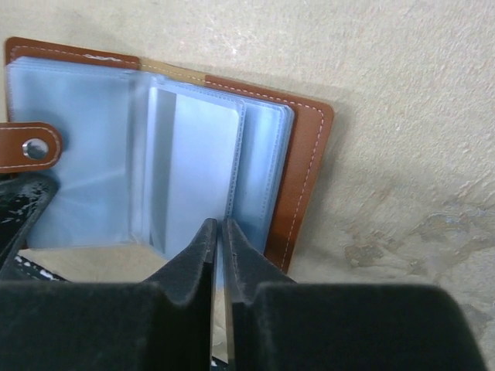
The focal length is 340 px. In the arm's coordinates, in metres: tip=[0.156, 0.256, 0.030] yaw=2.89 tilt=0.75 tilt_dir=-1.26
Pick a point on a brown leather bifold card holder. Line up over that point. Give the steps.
Brown leather bifold card holder: at (172, 146)
Going straight down, the gripper lands at: (240, 209)
Gap right in the image ≈ -0.028 m
Gap up in the image ≈ 0.032 m
Image right, in the arm's axes = (cos(yaw), sin(yaw)) = (cos(2.89), sin(2.89)) = (-0.969, 0.249)
Image up, in the arm's axes = (-sin(yaw), cos(yaw)) = (-0.249, -0.969)
Move = gap right · image right + gap up · image up = -0.028 · (-0.969, 0.249) + 0.032 · (-0.249, -0.969) = (0.019, -0.038) m
Goal = tip + move = (0.156, 0.256) + (0.019, -0.038) = (0.175, 0.218) m
Length of the move = √(0.019² + (-0.038)²) = 0.042 m
Lined up already (within 0.02 m)? 0.042 ≥ 0.02, so no
